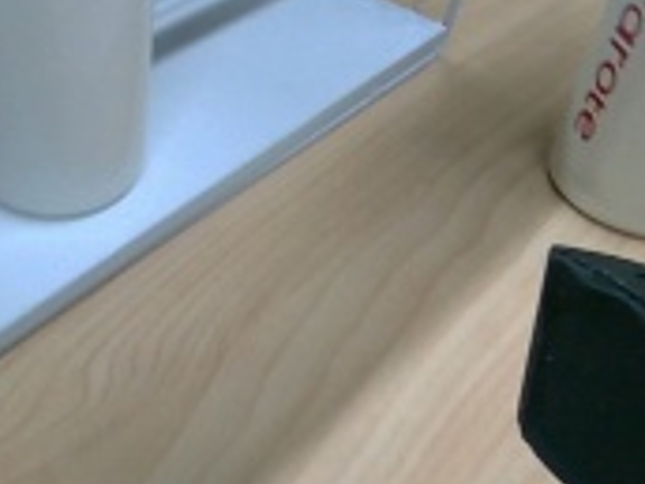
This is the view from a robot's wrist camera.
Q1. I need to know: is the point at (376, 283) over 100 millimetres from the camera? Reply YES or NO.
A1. YES.

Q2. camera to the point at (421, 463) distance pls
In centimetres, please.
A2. Roughly 25.5 centimetres.

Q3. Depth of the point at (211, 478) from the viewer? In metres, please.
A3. Roughly 0.237 metres.

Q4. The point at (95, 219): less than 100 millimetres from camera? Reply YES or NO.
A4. NO.

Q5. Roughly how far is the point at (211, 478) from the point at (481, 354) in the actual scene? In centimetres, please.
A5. Roughly 10.6 centimetres.

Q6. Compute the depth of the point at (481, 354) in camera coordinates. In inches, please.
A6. Roughly 11.5 inches.

